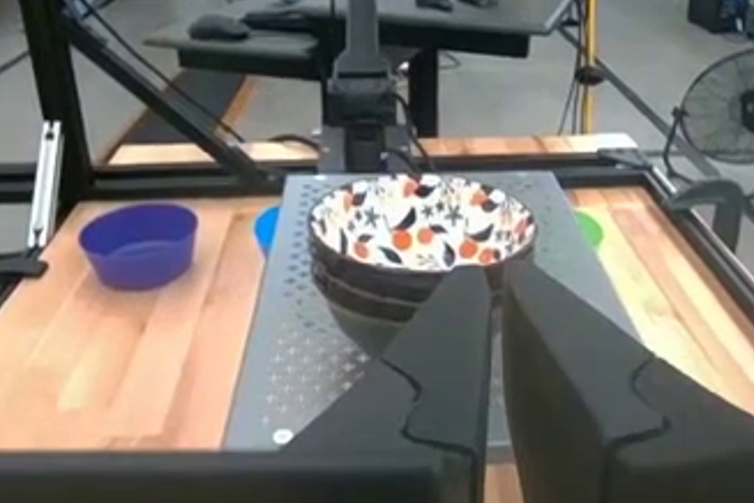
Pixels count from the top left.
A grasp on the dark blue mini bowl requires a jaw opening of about 117 millimetres.
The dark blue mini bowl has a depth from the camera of 820 millimetres.
